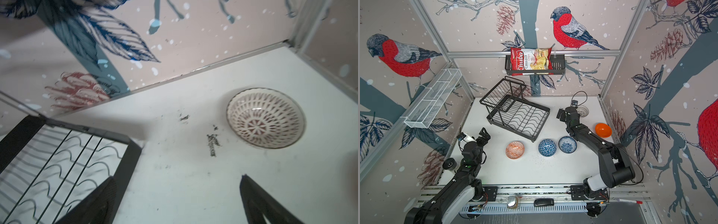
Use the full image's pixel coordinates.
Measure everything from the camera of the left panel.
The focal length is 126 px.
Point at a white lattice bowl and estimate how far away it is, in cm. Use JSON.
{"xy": [265, 118], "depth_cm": 25.3}
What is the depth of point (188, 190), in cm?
23.4
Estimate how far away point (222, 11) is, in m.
0.331
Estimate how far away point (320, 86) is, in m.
0.278
